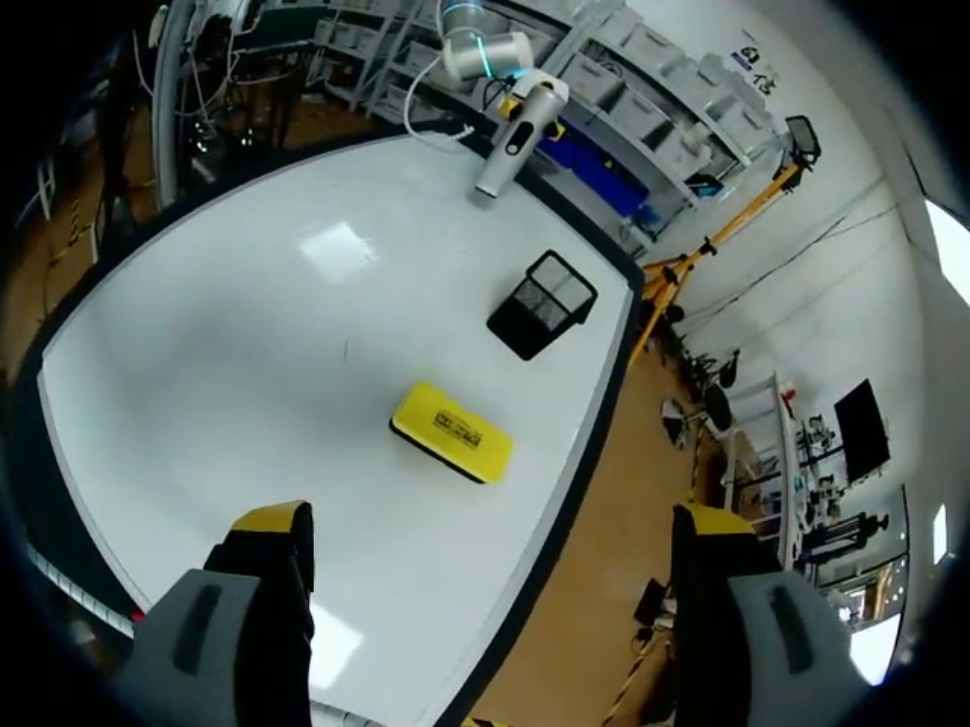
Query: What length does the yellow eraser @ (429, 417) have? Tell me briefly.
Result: Best guess, 10.4 centimeters.
